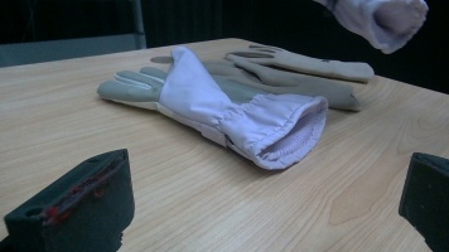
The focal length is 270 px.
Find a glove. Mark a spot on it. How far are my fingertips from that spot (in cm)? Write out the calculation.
Where the fingertips would meet: pixel (264, 169), depth ~ 11.4 cm
Glove: pixel (268, 56), depth ~ 47.3 cm
Ahead = object depth - fingertip depth = 47.3 - 11.4 = 35.9 cm
Right of the fingertips ~ 3.7 cm
Down from the fingertips ~ -17.3 cm
Straight-line distance = sqrt(ahead**2 + right**2 + down**2) = sqrt(35.9**2 + 3.7**2 + (-17.3)**2) = 40.0 cm
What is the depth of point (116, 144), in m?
0.239
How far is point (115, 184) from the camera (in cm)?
7.6
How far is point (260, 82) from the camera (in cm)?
37.8
